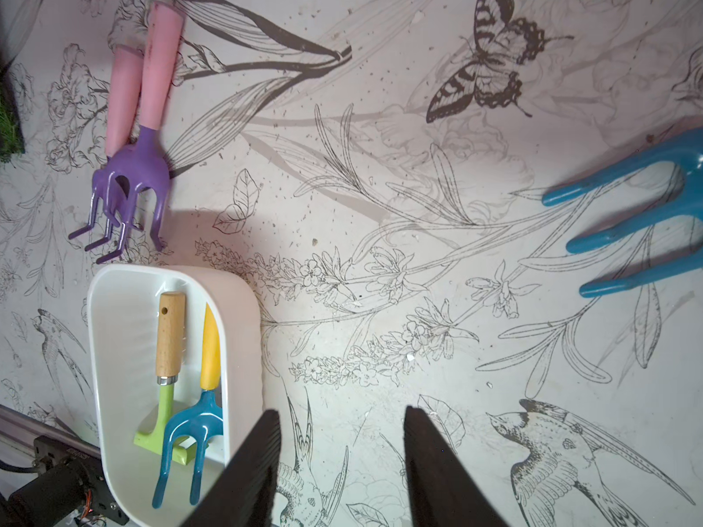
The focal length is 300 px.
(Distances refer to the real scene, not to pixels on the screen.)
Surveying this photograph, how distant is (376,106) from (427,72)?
0.041 meters

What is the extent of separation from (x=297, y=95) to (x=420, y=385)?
0.248m

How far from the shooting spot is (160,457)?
32.4 centimetres

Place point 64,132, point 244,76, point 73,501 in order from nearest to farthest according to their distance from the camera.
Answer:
1. point 244,76
2. point 64,132
3. point 73,501

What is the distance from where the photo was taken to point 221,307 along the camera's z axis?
22.7cm

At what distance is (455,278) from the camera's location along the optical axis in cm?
22.8

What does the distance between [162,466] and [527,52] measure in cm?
45.0

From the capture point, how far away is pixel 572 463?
22.0 centimetres

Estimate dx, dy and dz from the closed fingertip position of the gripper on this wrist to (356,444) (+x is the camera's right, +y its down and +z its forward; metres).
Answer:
(0.007, 0.105, 0.179)

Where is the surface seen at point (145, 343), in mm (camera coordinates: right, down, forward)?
(-231, 83, 325)

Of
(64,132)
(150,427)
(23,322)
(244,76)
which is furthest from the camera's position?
(23,322)

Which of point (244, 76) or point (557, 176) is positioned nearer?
point (557, 176)

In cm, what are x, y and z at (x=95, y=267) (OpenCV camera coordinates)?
(-32.5, 0.5, 36.4)

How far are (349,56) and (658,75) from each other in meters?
0.195

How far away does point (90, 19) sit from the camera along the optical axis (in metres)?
0.313

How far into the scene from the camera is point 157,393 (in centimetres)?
34.1

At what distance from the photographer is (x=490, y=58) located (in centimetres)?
20.1

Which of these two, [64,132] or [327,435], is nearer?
[327,435]

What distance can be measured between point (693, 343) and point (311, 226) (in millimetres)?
266

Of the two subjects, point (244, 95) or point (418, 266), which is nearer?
point (418, 266)

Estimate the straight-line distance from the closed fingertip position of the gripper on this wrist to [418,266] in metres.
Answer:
0.157

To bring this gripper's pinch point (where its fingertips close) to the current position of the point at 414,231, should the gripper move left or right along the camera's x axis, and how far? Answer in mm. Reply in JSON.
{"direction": "right", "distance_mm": 51}

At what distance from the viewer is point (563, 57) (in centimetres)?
18.9

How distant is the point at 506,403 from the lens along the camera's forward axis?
0.229 m

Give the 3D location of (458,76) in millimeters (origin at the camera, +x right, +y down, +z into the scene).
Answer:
(75, -122, 208)

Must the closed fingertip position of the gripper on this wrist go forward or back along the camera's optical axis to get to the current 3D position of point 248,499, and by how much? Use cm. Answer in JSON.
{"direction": "back", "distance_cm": 3.0}

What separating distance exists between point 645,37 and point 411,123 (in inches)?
5.40
